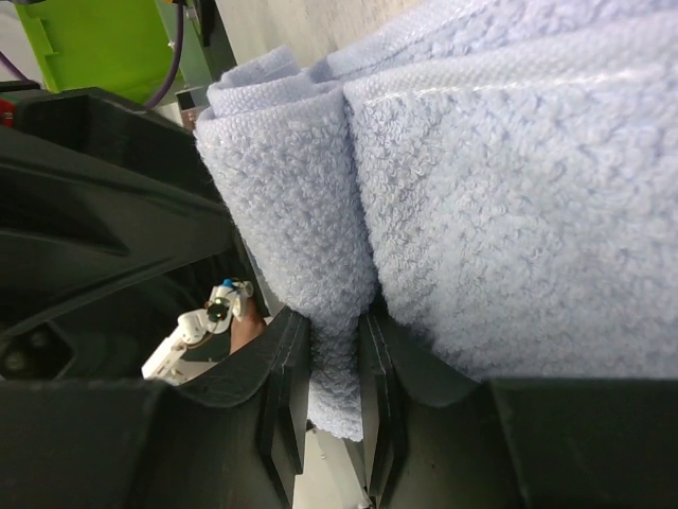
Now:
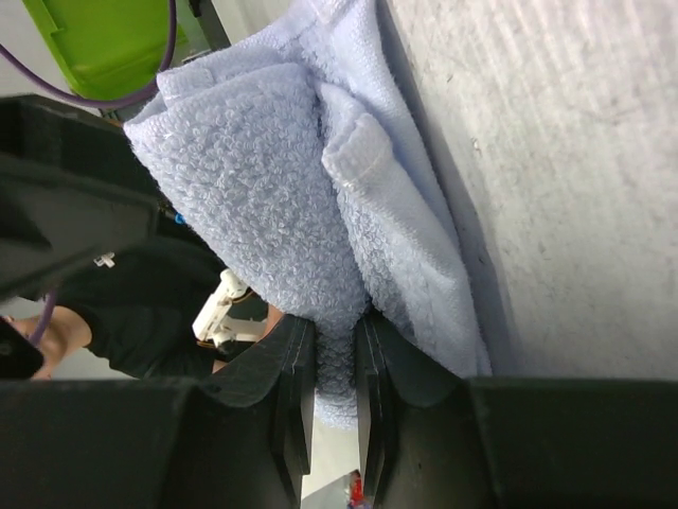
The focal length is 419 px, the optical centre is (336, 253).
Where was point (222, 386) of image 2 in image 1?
on the gripper
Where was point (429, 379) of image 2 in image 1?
on the gripper
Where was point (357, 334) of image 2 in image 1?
on the gripper
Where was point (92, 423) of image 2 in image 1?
on the gripper
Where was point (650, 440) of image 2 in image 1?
on the gripper
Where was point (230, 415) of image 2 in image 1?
on the gripper
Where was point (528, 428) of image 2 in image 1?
on the gripper
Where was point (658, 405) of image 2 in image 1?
on the gripper
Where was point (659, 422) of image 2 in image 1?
on the gripper
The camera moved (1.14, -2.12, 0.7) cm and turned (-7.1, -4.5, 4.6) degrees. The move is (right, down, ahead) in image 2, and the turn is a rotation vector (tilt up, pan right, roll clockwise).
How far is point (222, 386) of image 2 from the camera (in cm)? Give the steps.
In image 1: it moves with the camera, so can't triangulate
Estimated depth ≈ 7.3 cm
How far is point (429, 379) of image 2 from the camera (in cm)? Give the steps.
In image 1: it moves with the camera, so can't triangulate
Estimated depth ≈ 7.8 cm
